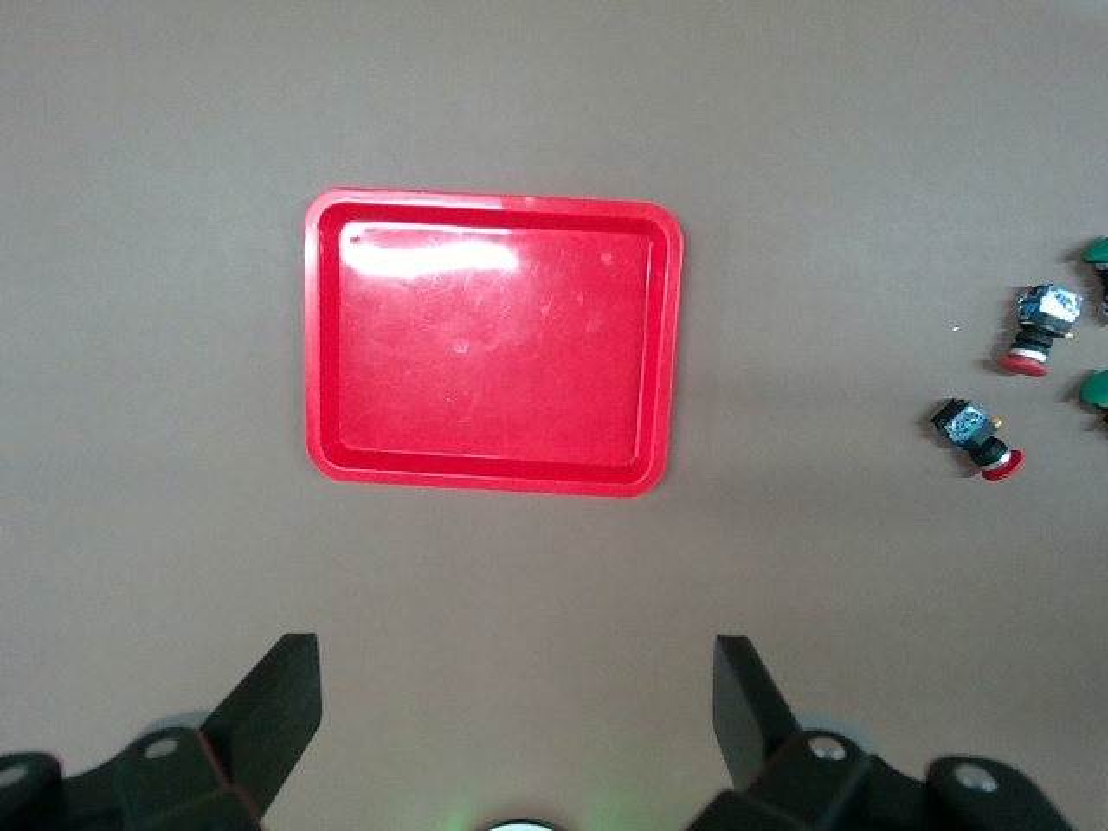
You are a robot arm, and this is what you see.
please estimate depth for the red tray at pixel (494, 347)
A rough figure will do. 63 centimetres
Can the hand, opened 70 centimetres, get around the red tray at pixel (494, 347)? yes
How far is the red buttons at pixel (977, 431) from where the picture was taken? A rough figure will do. 61 centimetres
